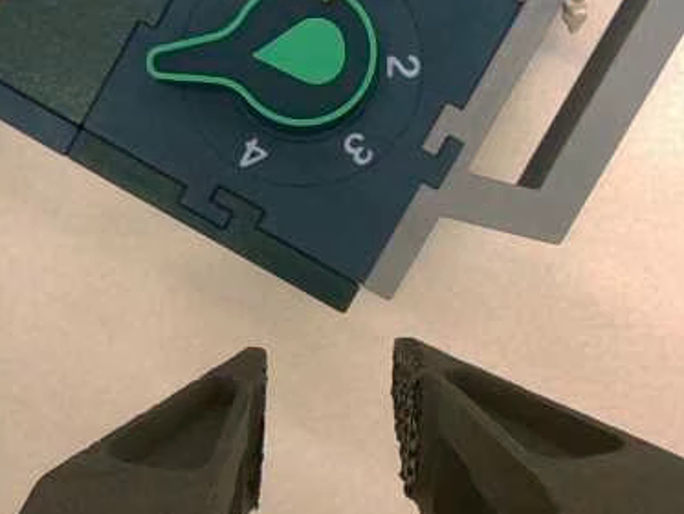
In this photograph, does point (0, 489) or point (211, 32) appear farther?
point (0, 489)

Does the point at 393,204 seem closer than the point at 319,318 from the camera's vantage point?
Yes

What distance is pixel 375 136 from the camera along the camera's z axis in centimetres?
24.0

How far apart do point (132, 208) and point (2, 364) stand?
0.088m

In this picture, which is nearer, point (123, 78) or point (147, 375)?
point (123, 78)

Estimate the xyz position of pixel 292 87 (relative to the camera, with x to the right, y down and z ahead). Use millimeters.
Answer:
(-14, -48, 218)

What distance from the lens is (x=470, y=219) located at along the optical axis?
247 mm

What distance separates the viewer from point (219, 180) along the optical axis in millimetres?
238

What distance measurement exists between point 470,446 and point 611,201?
0.258 m

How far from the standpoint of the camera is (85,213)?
32.2 cm

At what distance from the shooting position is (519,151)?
0.333 meters

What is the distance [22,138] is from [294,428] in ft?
0.554

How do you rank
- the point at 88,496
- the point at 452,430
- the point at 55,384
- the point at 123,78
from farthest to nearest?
the point at 55,384 → the point at 123,78 → the point at 452,430 → the point at 88,496

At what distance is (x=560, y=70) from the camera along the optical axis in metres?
0.331

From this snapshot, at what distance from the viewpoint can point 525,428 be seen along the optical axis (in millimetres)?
101

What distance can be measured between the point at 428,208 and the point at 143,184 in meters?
0.088

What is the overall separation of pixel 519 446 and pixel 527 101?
262mm

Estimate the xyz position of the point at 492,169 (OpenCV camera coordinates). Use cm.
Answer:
(6.2, -3.7, 33.3)

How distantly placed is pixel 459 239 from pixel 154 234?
12.8 centimetres

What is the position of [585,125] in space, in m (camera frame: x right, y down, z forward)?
(0.074, -0.040, 0.244)

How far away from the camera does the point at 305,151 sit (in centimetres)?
23.9

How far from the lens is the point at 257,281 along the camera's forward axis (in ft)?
1.081

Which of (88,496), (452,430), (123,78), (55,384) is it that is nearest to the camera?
(88,496)
